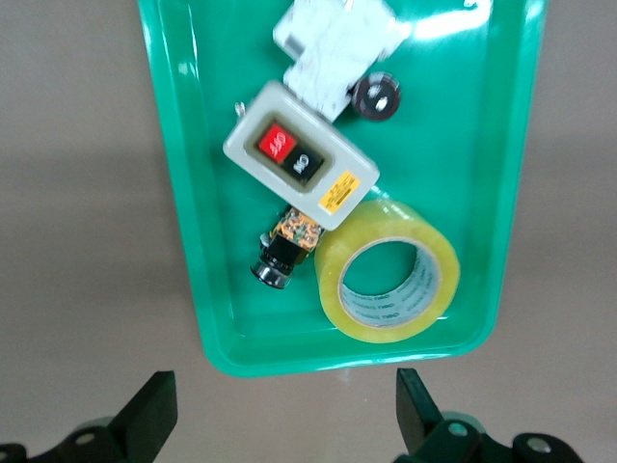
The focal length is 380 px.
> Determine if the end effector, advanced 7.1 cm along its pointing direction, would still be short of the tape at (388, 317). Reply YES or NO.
YES
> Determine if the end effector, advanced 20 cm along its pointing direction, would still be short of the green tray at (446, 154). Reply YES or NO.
NO
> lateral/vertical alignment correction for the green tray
right: 12.0 cm, up: 11.5 cm
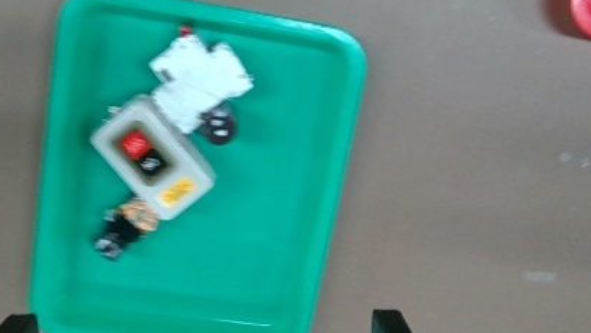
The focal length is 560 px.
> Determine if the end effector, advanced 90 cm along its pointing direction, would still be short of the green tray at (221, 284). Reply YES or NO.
NO
